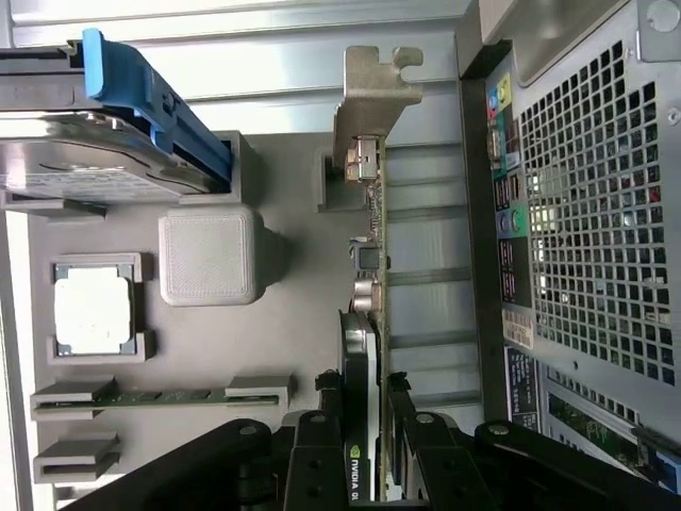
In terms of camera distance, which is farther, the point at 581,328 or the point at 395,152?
the point at 395,152

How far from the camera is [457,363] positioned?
265 mm

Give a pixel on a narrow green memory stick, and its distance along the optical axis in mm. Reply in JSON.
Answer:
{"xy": [160, 397], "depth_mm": 244}

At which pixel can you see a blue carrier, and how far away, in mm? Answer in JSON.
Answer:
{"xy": [149, 96], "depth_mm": 113}

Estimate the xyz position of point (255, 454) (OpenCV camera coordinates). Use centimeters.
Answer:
(-1.9, 4.5, 9.6)

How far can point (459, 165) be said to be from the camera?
0.263 m

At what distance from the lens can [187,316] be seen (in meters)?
0.256

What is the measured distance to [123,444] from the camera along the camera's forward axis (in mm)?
257

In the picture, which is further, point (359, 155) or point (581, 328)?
point (581, 328)

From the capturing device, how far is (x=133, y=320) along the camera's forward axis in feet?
0.804

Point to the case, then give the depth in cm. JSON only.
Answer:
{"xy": [596, 213], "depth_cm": 15.4}

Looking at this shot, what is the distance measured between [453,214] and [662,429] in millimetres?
159

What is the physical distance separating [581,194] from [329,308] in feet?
0.490

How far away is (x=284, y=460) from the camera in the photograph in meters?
0.098

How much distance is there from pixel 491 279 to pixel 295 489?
201 mm

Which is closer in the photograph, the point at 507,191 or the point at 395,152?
the point at 507,191

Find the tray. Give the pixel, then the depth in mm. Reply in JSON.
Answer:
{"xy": [288, 350], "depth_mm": 258}

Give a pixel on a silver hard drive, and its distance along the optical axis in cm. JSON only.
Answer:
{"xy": [73, 160], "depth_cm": 13.8}

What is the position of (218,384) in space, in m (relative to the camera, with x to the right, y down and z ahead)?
(-0.074, 0.076, 0.257)

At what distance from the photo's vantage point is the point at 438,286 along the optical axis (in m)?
0.264

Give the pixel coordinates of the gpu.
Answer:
[375, 233]

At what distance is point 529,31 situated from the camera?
0.660ft

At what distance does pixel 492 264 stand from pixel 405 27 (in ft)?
0.516
